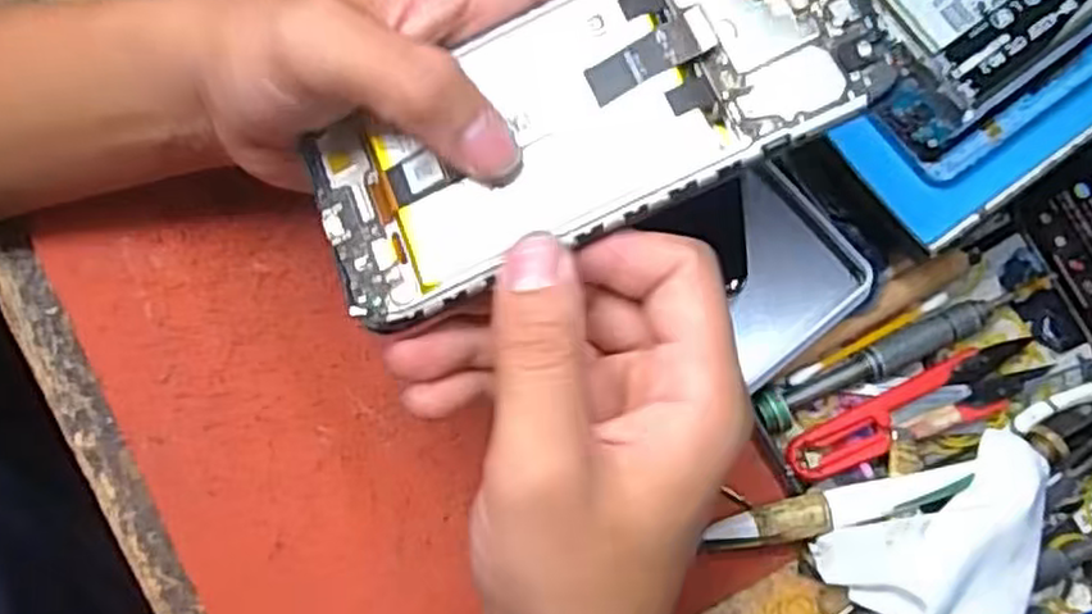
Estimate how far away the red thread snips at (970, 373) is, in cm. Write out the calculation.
Edge pixels: (786, 472), (1050, 356)
Actual span ≈ 10.7 cm
Apparent span = √((1050 − 786)² + (472 − 356)²) = 288 px
Focal length ≈ 890 px
Distance = focal length × actual span / apparent span = 890 × 10.7 / 288 = 33.1 cm
